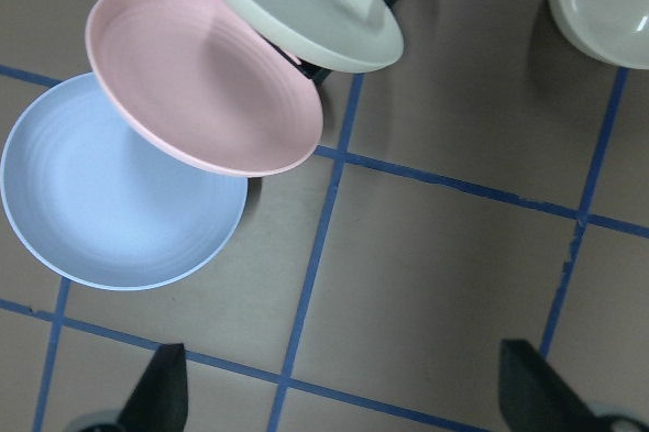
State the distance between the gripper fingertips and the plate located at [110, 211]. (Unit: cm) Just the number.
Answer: 35.1
